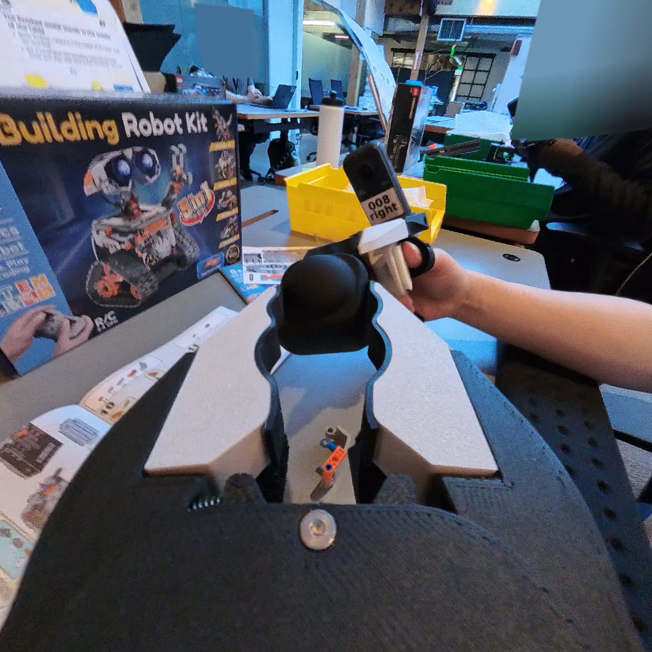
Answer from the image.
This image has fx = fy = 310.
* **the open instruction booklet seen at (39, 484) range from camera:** 8.4 in.
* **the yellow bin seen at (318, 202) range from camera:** 22.5 in.
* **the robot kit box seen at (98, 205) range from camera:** 11.4 in.
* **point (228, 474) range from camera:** 2.6 in.
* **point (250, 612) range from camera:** 1.7 in.
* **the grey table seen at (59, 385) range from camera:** 11.5 in.
